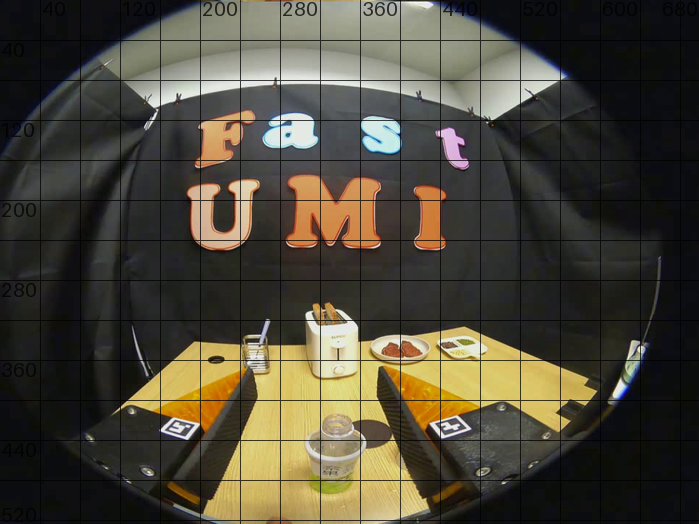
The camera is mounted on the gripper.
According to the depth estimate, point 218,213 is 29.5 inches from the camera.
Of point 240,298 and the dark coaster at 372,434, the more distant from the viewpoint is point 240,298.
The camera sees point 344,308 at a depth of 33.7 inches.
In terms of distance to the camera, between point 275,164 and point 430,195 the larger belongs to point 430,195.
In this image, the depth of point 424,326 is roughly 37.5 inches.
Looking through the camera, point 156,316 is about 26.2 inches away.
